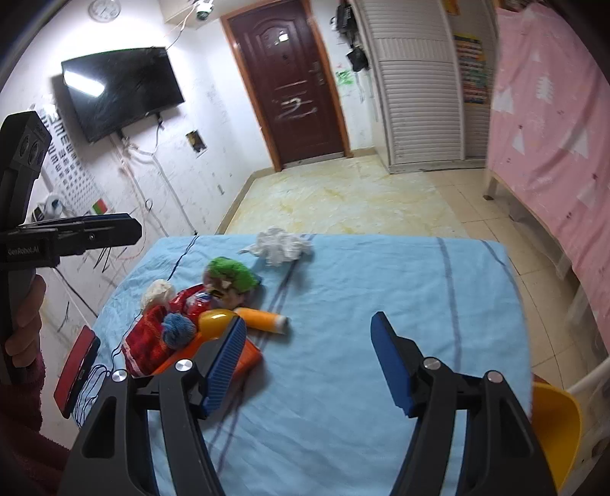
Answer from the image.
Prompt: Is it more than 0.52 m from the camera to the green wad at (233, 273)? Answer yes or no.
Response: no

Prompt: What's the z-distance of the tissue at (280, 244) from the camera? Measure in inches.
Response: roughly 9.9 in

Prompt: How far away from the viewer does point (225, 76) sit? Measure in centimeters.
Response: roughly 177.9 cm

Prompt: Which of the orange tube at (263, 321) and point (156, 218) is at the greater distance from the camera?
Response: point (156, 218)

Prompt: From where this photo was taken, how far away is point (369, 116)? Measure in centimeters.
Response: roughly 201.9 cm

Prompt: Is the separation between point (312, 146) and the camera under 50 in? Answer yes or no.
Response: no

